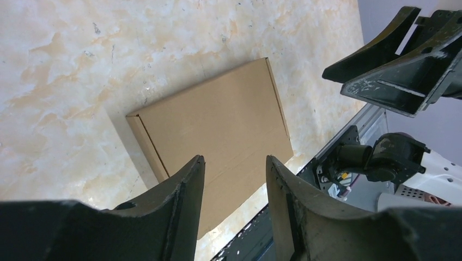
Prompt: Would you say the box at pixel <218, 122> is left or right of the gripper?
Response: Left

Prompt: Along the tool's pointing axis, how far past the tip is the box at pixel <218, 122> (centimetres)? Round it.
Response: 11 centimetres

